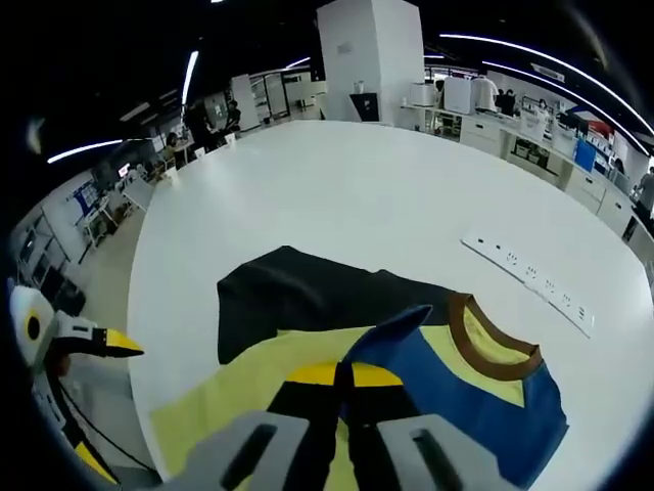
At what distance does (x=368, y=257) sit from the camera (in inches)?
12.02

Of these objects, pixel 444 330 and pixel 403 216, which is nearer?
pixel 444 330

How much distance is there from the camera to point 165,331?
9.44 inches

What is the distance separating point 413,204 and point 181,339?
1.510 feet

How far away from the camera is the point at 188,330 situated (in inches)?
9.51

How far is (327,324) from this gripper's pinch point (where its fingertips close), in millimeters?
109

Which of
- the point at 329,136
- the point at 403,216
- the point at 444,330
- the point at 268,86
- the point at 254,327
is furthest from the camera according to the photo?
the point at 268,86

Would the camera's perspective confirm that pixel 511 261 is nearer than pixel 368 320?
No

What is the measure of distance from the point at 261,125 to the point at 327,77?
3741mm

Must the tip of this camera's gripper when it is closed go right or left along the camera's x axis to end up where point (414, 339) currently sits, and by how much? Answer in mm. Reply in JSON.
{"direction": "right", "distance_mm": 68}

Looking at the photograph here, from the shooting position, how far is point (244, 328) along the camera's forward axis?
0.239m

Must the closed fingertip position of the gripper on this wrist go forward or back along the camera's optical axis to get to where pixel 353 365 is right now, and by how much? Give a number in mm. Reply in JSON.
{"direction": "back", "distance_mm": 28}

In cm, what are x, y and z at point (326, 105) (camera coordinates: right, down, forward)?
(-17.3, -227.1, 256.8)

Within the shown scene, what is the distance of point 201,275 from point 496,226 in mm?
542

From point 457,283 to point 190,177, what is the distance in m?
1.124

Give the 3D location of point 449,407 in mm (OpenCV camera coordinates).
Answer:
(105, 139, 147)

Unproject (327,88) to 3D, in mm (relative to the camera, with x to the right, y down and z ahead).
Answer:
(-155, -2470, 2363)

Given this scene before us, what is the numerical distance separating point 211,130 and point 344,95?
3094 mm

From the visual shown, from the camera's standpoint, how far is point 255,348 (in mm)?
220

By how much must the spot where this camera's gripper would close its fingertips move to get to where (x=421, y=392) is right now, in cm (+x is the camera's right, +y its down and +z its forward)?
(6.6, 6.8, 3.4)

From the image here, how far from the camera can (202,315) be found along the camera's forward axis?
25.9 cm

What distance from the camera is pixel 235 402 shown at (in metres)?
0.174

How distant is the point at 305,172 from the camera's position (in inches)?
21.93

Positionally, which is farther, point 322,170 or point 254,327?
point 322,170

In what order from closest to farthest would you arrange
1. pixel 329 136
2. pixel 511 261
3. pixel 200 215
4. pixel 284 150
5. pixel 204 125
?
pixel 511 261 < pixel 200 215 < pixel 284 150 < pixel 329 136 < pixel 204 125

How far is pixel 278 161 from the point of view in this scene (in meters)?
0.674

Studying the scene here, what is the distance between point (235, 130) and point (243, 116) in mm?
1367
